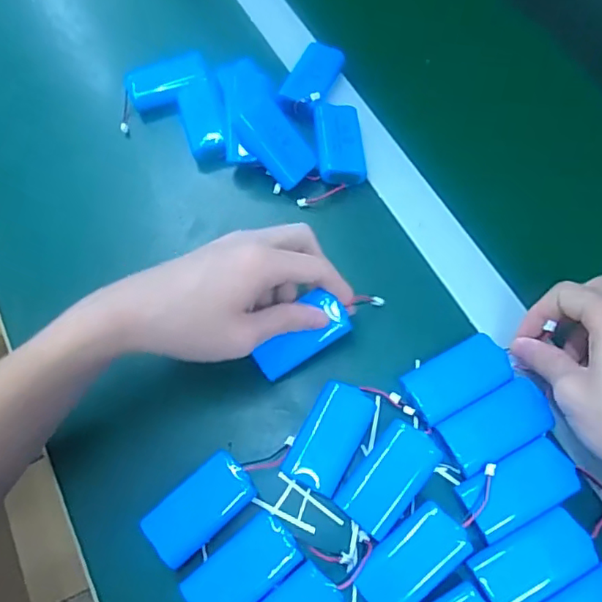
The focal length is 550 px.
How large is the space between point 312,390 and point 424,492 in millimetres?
97

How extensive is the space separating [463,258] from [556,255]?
0.461ft

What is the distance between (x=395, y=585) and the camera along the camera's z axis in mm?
321

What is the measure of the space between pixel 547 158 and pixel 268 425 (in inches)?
13.68

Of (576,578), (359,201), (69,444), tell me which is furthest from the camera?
(359,201)

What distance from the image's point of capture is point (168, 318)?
1.023 feet

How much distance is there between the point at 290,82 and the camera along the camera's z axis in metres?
0.456

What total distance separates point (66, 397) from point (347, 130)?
28.3cm

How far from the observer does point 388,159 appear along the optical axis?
17.57 inches

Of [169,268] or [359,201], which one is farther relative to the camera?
[359,201]

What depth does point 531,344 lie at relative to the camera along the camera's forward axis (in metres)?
0.354

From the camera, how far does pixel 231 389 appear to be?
1.291 ft

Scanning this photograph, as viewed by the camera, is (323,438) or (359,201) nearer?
(323,438)

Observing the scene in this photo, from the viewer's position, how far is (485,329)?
383mm

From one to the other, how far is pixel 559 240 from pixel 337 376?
0.848 feet

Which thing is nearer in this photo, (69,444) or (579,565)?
(579,565)

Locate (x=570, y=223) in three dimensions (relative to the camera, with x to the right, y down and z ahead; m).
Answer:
(0.239, -0.069, 0.490)

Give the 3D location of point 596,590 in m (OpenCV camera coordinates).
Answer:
(0.165, 0.162, 0.308)

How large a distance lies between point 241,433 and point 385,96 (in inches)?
13.60

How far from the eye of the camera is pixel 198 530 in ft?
1.113

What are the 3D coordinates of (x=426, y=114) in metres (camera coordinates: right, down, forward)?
(0.121, -0.179, 0.529)

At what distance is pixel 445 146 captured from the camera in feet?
1.727

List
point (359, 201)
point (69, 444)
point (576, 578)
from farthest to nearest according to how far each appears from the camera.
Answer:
point (359, 201)
point (69, 444)
point (576, 578)
